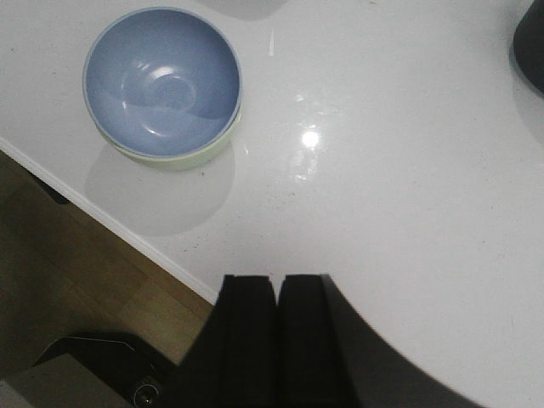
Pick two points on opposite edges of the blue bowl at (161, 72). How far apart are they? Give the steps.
Real size ≈ 13.3 cm
Edges: (83, 74), (240, 95)
Size in the image = sqrt((240 - 83)^2 + (95 - 74)^2) = 158 px
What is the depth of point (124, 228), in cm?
38.5
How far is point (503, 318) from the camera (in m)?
0.362
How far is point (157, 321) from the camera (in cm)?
103.8
